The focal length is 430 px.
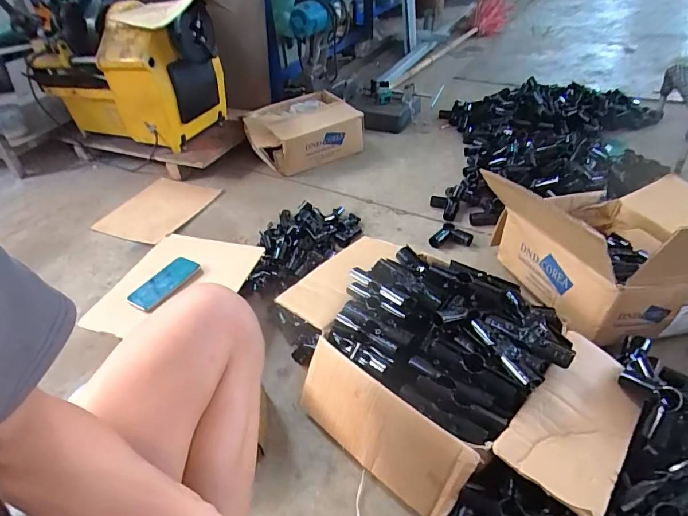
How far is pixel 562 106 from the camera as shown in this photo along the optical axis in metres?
1.503

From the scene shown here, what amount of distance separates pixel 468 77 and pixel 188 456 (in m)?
2.026

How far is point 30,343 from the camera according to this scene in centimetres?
30.0

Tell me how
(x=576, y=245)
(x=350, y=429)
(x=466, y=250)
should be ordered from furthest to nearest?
(x=466, y=250)
(x=576, y=245)
(x=350, y=429)

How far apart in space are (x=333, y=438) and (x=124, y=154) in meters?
1.350

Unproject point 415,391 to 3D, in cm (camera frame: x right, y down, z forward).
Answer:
(10.6, 19.8, 63.5)

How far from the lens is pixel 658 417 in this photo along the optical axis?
1.963 ft

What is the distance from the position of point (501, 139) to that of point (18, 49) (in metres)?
1.699

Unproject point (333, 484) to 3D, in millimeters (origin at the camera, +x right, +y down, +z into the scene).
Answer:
(-15, 348, 661)

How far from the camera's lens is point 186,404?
0.477 m

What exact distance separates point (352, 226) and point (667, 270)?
69.0 cm

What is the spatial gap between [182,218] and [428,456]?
3.219ft

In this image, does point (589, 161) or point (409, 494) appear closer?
point (409, 494)

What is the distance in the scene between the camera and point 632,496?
552 mm

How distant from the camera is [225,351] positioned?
19.67 inches

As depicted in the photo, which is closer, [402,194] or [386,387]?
[386,387]

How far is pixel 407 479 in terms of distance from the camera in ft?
2.056

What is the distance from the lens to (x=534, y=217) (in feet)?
2.715

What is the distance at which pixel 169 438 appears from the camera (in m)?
0.463

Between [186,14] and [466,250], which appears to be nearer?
[466,250]

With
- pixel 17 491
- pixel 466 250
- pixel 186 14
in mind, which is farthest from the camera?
pixel 186 14

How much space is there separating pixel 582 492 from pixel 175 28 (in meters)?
1.495

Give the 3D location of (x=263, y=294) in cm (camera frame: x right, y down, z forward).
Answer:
(-18.7, 8.6, 99.9)
